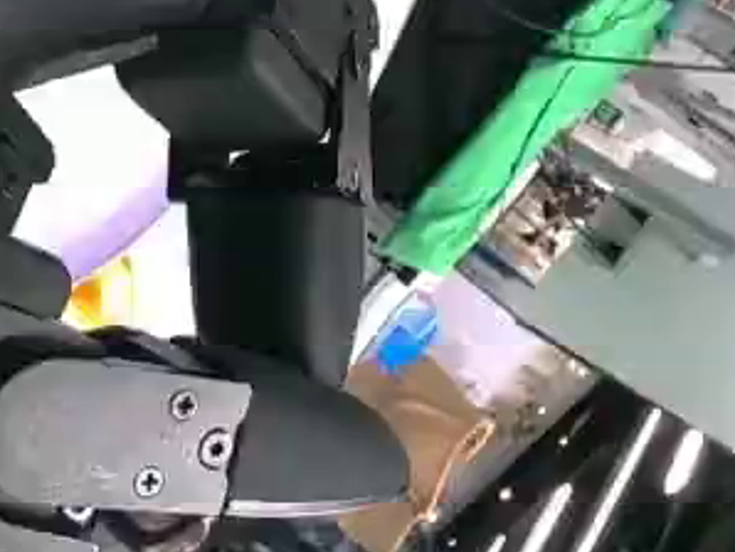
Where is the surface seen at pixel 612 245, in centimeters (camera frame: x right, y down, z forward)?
(40.4, -5.2, 169.6)

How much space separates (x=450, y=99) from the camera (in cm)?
102.7

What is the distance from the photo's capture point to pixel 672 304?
1613mm

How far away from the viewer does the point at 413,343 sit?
164.3cm

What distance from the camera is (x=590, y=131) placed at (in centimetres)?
184.2

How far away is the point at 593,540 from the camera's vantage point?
5.646 m

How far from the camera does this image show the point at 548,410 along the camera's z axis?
6.663 metres

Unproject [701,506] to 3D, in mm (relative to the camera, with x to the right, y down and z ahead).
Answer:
(1705, 1198, 5293)

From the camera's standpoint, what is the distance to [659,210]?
170.2cm

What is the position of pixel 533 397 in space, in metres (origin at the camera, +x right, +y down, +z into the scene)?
(1.079, 0.812, 6.661)

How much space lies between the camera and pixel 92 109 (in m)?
0.362

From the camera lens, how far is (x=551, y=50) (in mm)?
939
